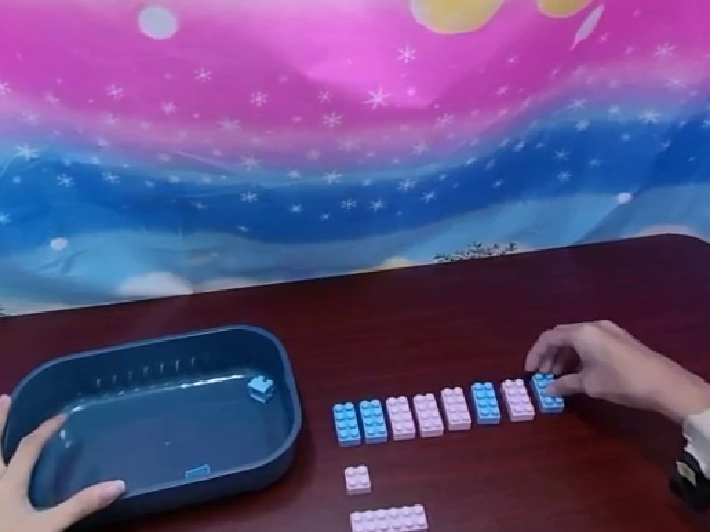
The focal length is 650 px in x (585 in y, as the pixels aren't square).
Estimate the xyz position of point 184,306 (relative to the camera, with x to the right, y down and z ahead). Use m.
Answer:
(-0.200, 0.053, 0.753)

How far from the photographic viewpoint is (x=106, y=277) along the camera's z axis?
0.689m

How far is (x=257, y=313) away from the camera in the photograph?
0.740 metres

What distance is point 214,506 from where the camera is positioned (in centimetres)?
54.9

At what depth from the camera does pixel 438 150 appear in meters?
0.586

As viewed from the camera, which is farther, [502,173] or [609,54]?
[502,173]

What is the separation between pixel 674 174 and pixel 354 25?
46.4 centimetres

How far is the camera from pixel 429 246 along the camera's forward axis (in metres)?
0.755

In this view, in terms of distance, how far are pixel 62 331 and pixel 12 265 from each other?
0.367 feet

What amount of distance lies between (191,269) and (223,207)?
0.122 meters

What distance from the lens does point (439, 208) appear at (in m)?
0.680

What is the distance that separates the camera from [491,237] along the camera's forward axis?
2.538ft

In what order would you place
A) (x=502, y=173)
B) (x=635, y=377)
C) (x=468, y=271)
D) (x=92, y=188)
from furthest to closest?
(x=468, y=271) → (x=502, y=173) → (x=92, y=188) → (x=635, y=377)

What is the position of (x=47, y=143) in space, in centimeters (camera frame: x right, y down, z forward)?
(-28.2, -12.5, 57.4)

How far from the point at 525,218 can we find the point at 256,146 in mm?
361

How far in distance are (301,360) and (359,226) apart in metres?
0.162

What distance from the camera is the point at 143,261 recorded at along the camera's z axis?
2.246ft

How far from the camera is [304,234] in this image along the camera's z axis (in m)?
0.666

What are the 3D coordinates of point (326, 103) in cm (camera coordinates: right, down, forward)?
(-2.3, -14.5, 50.8)

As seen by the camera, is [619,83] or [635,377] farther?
[619,83]

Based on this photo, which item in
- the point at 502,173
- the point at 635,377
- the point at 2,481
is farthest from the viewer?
the point at 502,173

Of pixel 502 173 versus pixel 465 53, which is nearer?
pixel 465 53

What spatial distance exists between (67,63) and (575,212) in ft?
1.854
